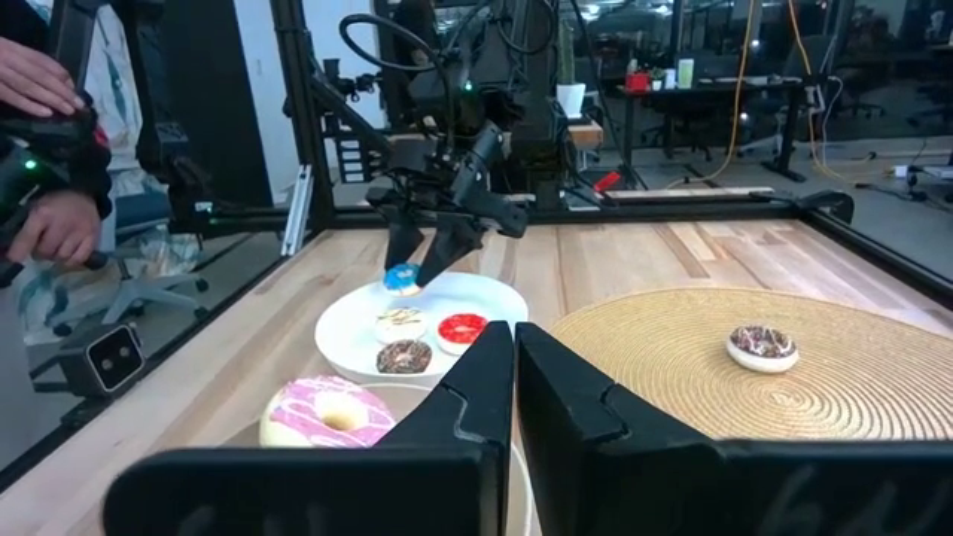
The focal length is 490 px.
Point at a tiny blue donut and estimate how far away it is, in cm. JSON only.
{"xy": [402, 274], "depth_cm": 49.3}
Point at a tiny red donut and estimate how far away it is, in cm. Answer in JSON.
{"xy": [462, 328], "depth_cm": 43.0}
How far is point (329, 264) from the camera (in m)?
0.66
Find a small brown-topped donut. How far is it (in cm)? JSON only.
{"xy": [405, 356], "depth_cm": 39.7}
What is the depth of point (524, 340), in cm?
9.3
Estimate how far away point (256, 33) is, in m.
3.09
